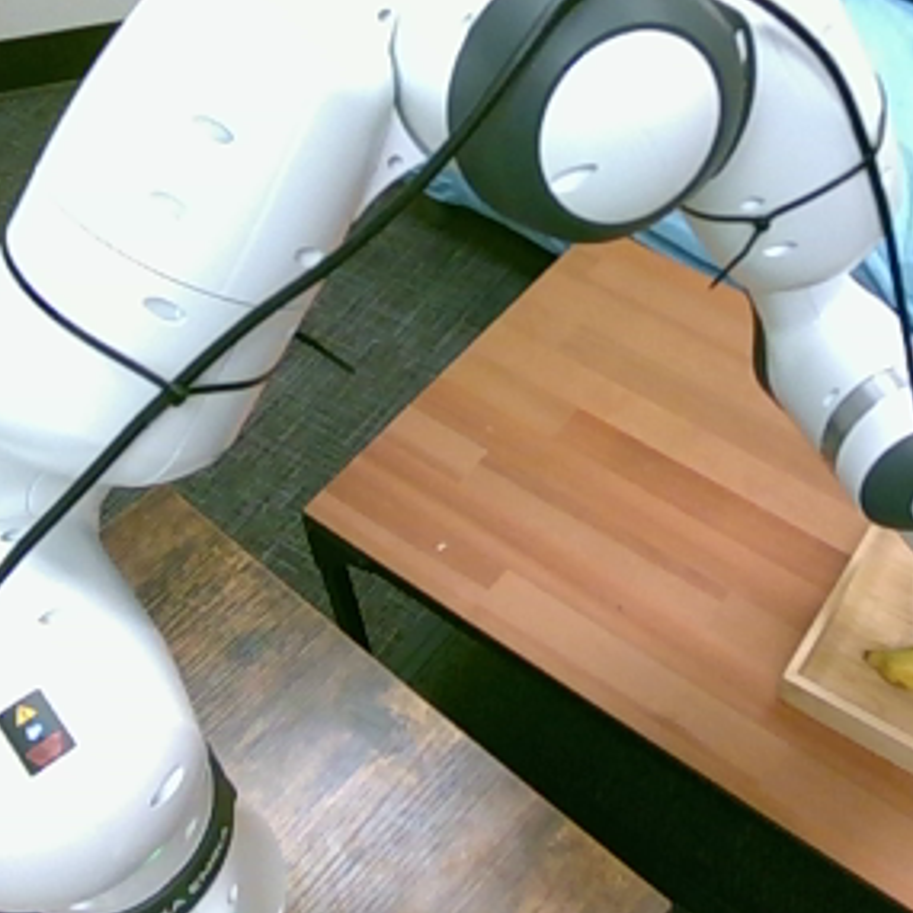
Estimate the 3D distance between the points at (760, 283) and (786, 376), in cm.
20.0
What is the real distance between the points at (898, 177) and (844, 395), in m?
0.21
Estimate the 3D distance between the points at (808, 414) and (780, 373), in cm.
3.5
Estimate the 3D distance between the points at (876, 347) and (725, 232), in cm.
22.7
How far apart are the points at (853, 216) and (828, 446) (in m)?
0.24
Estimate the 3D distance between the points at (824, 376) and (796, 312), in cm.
4.3
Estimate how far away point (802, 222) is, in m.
0.57
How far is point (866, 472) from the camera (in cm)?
74.2
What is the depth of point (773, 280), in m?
0.60
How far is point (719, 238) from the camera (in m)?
0.60
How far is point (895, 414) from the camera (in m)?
0.74
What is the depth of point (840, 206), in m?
0.56
